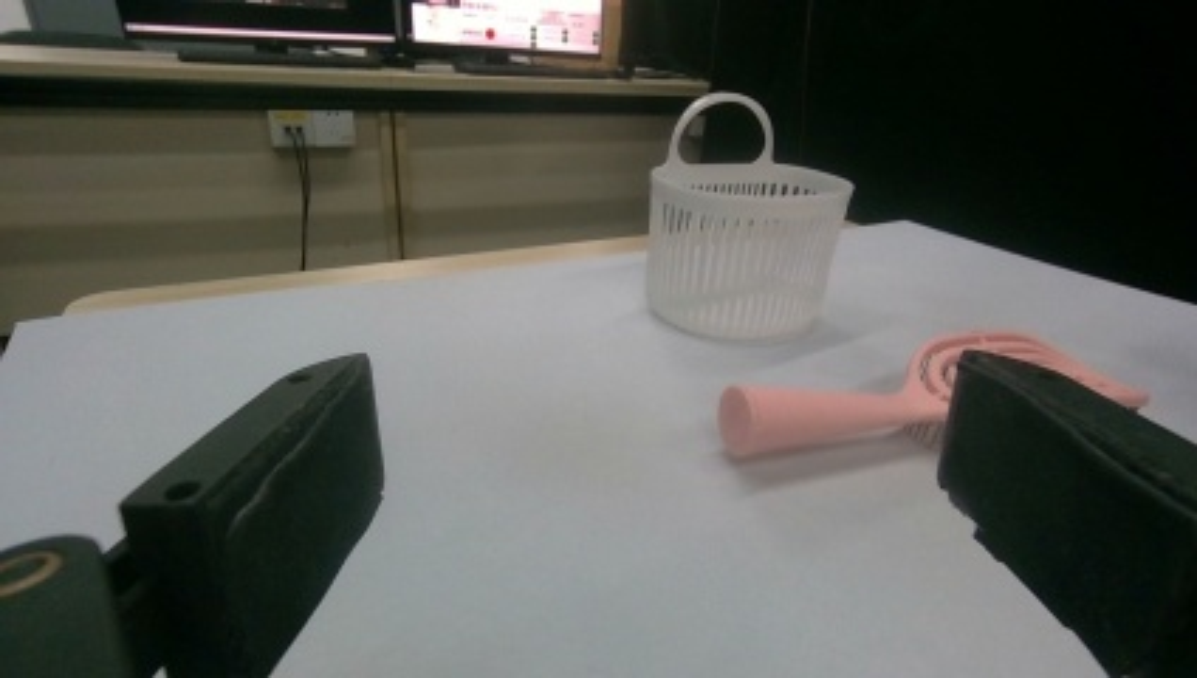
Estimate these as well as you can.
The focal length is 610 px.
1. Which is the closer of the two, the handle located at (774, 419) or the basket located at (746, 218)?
handle
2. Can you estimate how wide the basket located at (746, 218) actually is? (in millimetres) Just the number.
120
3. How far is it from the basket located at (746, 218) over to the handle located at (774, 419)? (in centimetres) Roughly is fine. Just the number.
14
